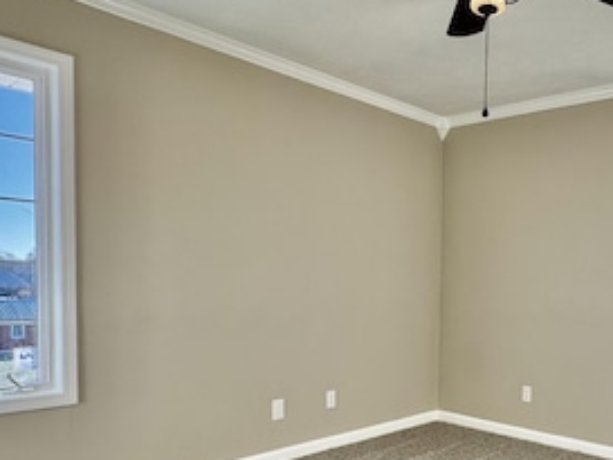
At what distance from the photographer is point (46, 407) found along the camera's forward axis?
3.14 m

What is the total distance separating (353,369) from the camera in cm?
427

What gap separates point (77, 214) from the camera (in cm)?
329

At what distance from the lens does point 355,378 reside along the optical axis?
4277 mm

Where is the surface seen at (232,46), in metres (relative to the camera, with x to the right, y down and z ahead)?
(-0.35, -1.01, 3.80)

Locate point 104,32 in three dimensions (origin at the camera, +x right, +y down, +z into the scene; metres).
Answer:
(-0.90, -0.93, 3.44)

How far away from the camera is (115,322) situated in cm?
337

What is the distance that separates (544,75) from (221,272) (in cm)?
232

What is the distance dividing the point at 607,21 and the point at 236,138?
215cm

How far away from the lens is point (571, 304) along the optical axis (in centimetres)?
385

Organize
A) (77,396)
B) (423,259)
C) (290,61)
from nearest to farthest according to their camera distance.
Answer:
(77,396) < (290,61) < (423,259)

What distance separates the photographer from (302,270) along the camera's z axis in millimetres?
4061

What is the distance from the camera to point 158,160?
3545 mm

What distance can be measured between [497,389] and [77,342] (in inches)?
110

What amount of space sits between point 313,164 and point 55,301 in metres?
1.71

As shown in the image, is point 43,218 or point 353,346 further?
point 353,346

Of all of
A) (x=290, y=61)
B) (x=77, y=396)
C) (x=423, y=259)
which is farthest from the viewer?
(x=423, y=259)

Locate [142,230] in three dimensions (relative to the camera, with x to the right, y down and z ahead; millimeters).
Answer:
(-786, 32, 3473)

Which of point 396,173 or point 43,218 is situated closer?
point 43,218

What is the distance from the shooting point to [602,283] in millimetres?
3666

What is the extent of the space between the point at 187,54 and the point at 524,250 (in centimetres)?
248

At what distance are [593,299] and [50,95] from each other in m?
3.26

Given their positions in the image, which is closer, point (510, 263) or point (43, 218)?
point (43, 218)
